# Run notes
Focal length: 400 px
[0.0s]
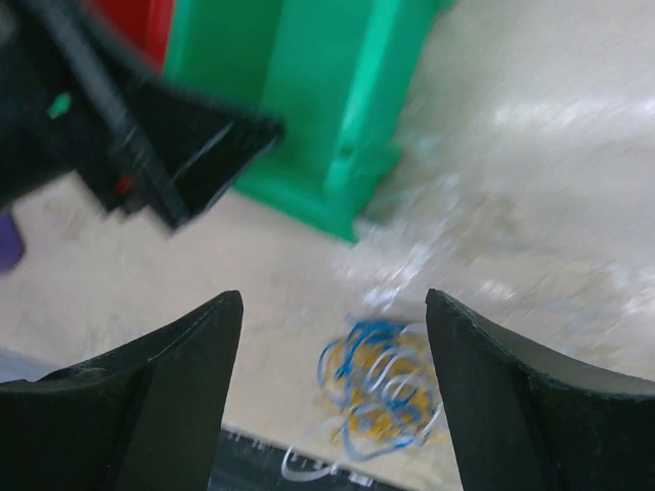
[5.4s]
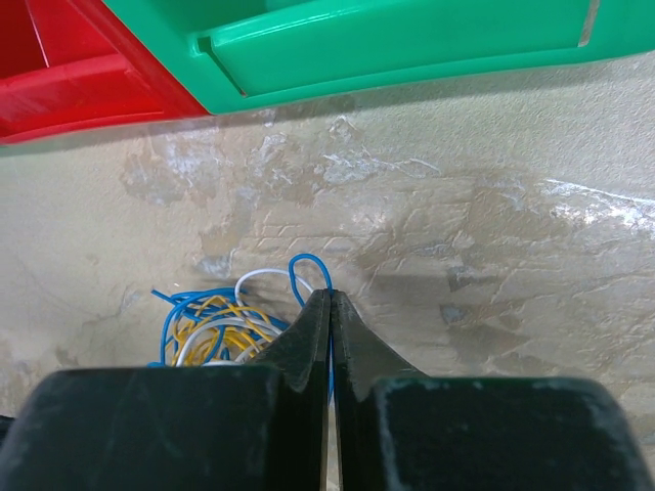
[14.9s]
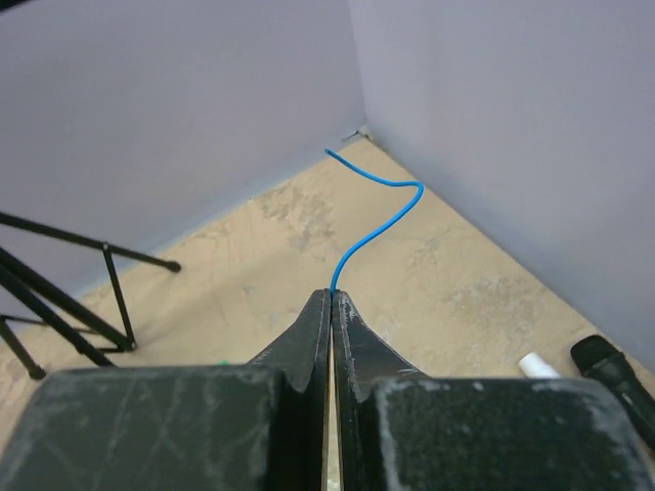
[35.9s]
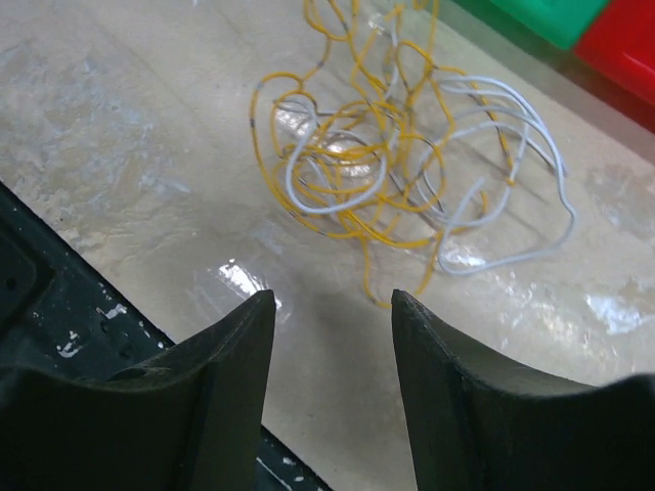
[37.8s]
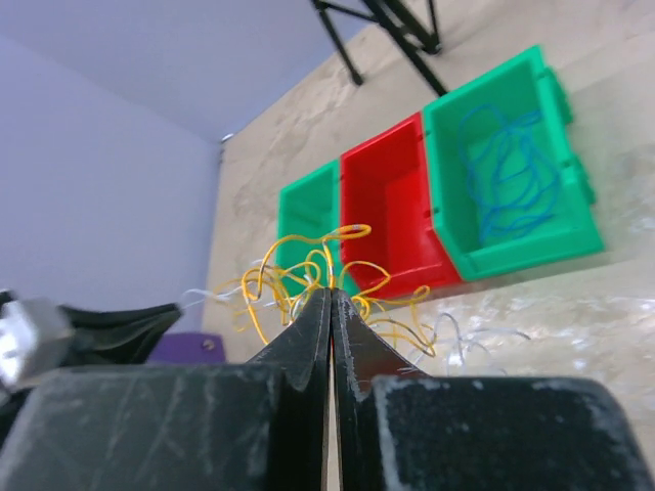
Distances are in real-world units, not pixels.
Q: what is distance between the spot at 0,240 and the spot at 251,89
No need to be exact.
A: 541 millimeters
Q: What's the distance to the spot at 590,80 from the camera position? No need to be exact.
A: 382 millimeters
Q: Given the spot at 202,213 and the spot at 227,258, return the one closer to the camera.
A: the spot at 227,258
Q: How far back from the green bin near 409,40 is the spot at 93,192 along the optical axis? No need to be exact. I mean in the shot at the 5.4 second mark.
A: 112 millimeters
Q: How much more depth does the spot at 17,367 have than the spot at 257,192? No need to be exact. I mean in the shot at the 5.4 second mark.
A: 129 millimeters
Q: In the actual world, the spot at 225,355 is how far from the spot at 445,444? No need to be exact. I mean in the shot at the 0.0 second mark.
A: 200 millimeters
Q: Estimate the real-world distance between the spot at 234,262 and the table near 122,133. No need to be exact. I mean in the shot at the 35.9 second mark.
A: 94 millimeters
